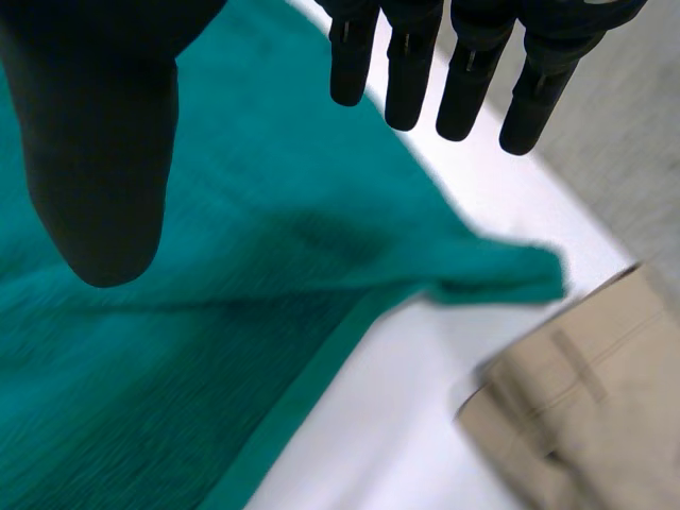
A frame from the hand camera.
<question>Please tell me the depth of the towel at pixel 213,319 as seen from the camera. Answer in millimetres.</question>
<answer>216mm.</answer>
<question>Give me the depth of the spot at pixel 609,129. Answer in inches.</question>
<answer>19.9in.</answer>
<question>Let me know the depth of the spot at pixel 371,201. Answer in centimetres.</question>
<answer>32.4cm.</answer>
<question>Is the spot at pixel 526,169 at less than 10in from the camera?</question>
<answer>No.</answer>
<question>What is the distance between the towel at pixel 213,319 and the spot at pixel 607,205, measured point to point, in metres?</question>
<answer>0.531m.</answer>
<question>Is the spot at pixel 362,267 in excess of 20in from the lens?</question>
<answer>No.</answer>
